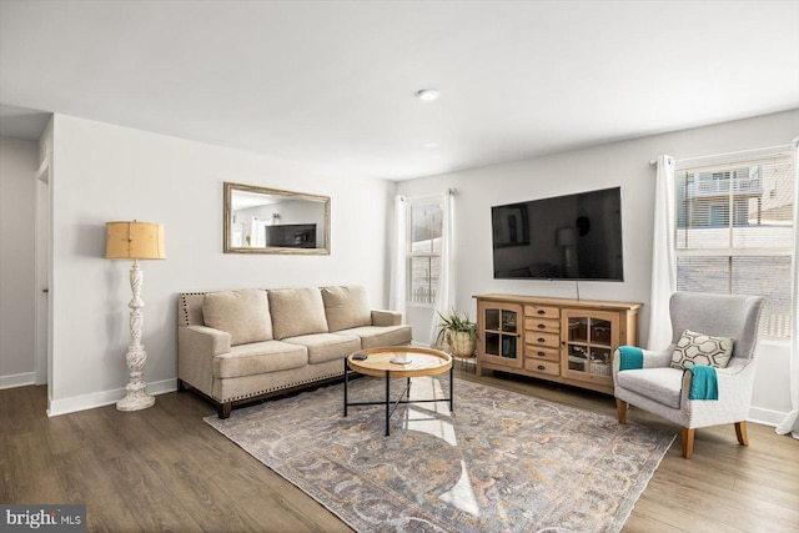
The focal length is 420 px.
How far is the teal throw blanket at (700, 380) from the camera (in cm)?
267.4
